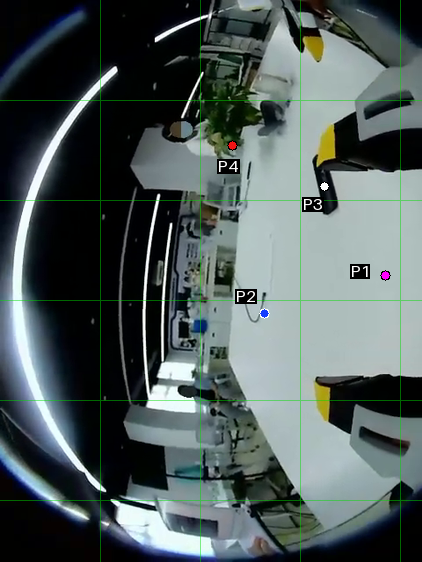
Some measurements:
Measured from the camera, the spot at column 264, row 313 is 633 millimetres away.
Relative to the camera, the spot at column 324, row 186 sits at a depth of 313 millimetres.
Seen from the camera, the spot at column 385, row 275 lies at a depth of 186 millimetres.
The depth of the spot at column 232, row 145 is 670 millimetres.
